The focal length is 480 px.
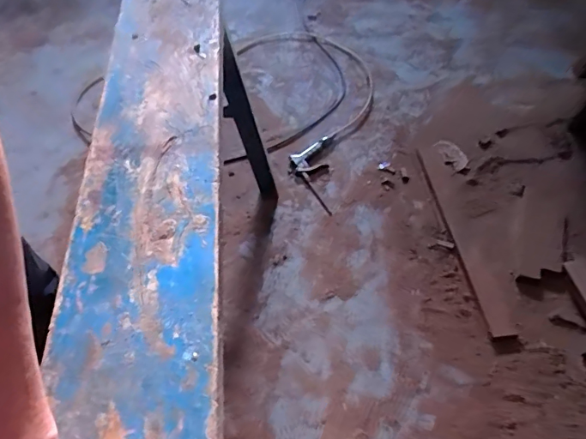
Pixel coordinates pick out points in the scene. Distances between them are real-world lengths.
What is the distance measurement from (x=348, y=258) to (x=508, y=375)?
367mm

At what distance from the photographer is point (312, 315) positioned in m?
0.95

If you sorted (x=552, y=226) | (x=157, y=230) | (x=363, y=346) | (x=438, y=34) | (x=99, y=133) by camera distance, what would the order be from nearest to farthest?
(x=157, y=230), (x=99, y=133), (x=363, y=346), (x=552, y=226), (x=438, y=34)

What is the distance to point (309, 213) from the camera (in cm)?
108.1

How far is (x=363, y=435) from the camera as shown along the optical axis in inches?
32.35

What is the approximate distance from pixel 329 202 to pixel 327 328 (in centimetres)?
30.1

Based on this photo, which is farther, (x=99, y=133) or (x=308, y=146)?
(x=308, y=146)

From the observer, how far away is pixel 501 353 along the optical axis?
915 mm

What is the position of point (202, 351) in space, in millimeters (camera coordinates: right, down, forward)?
(-74, 108, 389)

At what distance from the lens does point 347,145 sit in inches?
47.84

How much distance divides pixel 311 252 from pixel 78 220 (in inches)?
24.63

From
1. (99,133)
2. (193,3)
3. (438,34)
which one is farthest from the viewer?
(438,34)

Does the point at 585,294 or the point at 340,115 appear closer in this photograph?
the point at 585,294

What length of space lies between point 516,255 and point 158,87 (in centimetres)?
81.8

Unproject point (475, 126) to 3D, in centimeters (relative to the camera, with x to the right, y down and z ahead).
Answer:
(47.0, -24.0, 125.1)

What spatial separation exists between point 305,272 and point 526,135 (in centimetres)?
71.8

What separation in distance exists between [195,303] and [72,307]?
0.11 meters

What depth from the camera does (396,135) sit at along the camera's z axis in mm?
1227

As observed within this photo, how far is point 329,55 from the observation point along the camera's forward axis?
138.5 centimetres

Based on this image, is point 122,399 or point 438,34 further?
point 438,34

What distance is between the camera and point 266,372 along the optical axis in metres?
0.87

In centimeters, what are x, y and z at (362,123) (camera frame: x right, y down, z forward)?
(18.1, -25.1, 125.3)

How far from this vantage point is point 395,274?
1005 mm
